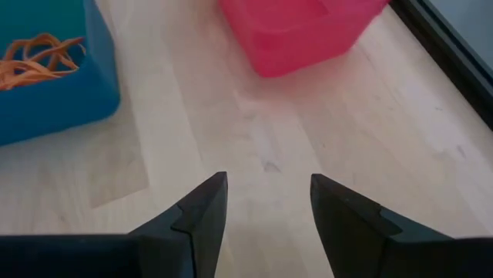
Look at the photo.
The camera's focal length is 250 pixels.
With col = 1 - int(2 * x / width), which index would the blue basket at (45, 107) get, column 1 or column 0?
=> column 1
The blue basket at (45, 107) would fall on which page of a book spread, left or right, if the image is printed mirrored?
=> right
